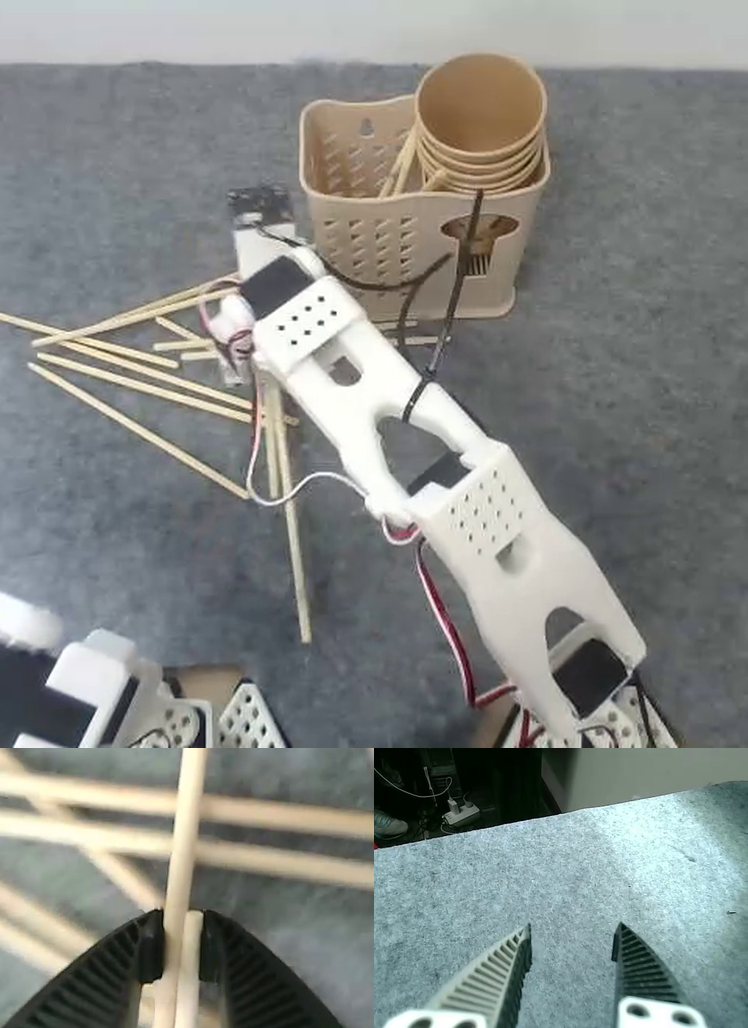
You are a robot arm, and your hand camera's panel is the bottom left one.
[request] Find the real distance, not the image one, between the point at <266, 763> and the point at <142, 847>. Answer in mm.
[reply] 45 millimetres
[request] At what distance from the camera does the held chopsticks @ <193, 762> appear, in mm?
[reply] 126 millimetres
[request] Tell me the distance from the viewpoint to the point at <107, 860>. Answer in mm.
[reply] 147 millimetres
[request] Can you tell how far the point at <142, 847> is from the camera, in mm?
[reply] 141 millimetres
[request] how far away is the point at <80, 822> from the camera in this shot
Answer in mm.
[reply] 145 millimetres
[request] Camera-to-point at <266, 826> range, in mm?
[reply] 138 millimetres
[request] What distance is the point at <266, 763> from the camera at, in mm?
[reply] 133 millimetres
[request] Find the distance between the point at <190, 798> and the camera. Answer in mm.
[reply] 129 millimetres
